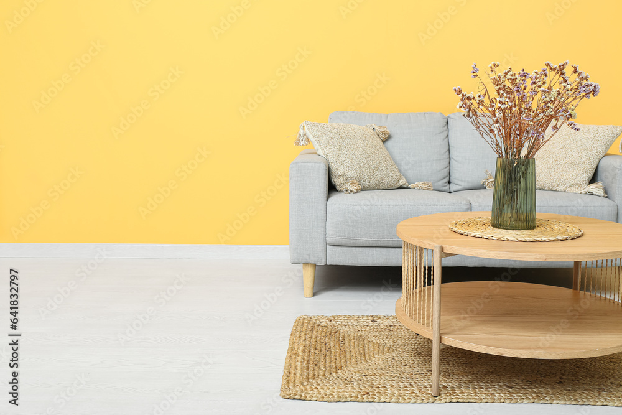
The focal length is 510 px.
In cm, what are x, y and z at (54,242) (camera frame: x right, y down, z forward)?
(-169, 23, 333)

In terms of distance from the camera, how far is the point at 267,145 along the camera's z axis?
3254mm

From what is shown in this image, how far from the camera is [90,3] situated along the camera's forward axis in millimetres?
3162

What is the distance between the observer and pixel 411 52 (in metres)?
3.18

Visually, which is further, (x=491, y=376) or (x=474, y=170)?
(x=474, y=170)

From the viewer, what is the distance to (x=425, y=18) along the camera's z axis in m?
3.15

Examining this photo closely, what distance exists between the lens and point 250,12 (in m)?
3.16

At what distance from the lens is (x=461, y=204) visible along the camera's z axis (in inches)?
95.2

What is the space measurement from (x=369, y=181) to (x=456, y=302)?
1041 mm

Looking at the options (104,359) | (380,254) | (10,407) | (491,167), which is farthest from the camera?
(491,167)

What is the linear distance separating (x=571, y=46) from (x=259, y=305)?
2485 mm

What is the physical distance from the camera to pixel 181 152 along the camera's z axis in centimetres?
326

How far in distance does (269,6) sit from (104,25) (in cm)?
104

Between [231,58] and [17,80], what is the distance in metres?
1.38

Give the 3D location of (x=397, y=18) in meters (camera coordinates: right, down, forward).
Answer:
(0.54, -1.18, 3.16)

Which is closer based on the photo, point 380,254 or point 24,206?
point 380,254

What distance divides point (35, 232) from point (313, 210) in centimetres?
203

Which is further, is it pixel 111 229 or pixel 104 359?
pixel 111 229

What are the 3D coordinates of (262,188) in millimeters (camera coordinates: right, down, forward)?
(-312, -121, 3279)

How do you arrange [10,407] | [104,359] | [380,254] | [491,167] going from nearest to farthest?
[10,407], [104,359], [380,254], [491,167]

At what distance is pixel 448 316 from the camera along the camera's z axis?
1.64 m

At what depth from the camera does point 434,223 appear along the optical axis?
1.82m

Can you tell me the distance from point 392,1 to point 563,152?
1372mm
